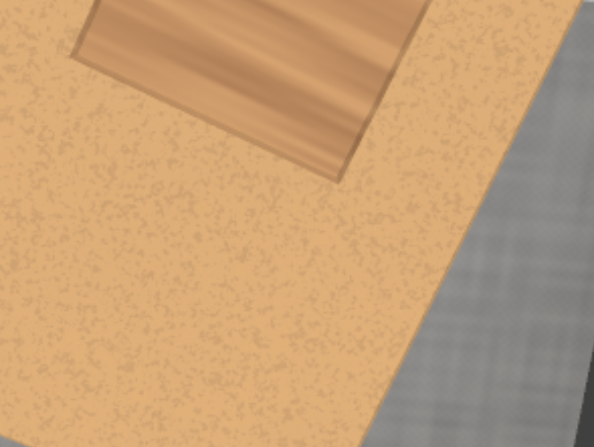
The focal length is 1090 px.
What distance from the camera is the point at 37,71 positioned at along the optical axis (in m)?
0.19

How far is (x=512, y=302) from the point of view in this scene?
0.26 meters

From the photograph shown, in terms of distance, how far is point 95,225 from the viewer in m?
0.20

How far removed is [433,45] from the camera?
7.59 inches

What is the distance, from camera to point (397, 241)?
0.20m

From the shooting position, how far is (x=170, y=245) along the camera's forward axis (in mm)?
199

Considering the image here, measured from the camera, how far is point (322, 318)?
20.4cm

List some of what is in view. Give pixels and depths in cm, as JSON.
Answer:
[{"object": "box", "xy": [108, 203], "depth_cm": 19.6}, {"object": "block", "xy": [253, 15], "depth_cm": 14.3}]
